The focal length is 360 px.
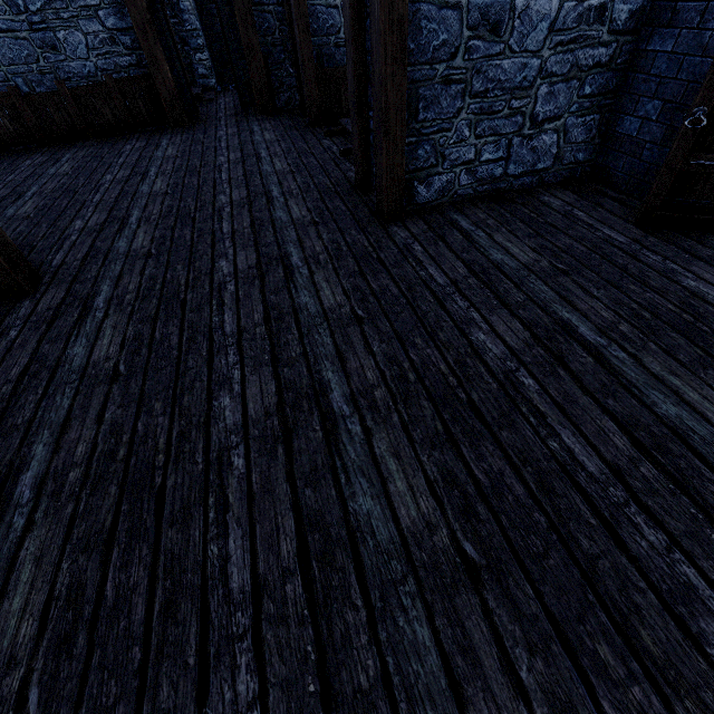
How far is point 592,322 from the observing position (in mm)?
2869

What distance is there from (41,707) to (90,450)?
4.28 ft

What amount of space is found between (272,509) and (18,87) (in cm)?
1114

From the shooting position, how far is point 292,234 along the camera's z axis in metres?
4.29

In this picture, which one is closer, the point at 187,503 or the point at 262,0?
the point at 187,503

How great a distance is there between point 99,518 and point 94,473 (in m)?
0.33

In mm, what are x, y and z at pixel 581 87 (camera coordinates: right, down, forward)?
(2563, -3072, 4070)

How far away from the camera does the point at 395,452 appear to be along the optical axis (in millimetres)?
2180

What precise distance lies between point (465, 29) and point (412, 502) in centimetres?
426

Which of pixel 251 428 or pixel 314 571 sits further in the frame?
pixel 251 428

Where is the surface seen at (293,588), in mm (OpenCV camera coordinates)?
(-303, 1113, 1716)

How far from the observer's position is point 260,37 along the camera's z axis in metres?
8.14

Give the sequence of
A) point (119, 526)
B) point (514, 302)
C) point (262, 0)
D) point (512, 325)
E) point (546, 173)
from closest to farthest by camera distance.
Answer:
point (119, 526) < point (512, 325) < point (514, 302) < point (546, 173) < point (262, 0)

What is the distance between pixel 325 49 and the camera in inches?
279

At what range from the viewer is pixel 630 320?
2.84m

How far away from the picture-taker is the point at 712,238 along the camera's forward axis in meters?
3.57

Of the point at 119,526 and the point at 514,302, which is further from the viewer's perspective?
the point at 514,302

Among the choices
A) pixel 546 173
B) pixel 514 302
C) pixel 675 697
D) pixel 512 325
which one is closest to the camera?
pixel 675 697

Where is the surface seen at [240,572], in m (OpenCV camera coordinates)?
(-0.58, 1.08, 1.78)

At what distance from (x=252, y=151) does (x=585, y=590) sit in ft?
25.8

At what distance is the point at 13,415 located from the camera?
2.61m

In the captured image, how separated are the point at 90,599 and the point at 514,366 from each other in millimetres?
2818

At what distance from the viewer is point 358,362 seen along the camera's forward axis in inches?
108
